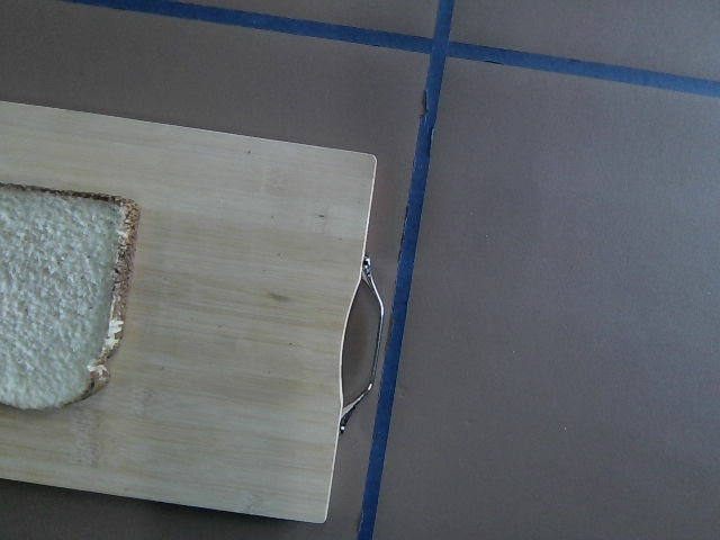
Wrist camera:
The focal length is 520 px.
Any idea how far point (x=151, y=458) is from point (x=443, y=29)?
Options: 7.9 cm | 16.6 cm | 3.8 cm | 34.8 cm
34.8 cm
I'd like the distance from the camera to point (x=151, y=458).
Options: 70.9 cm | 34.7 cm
34.7 cm
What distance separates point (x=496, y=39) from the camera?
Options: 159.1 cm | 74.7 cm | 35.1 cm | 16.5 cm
35.1 cm
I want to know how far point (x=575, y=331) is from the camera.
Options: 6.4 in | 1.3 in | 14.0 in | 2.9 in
14.0 in
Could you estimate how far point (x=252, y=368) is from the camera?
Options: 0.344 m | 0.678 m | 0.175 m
0.344 m
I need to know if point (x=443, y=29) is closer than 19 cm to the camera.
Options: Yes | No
No
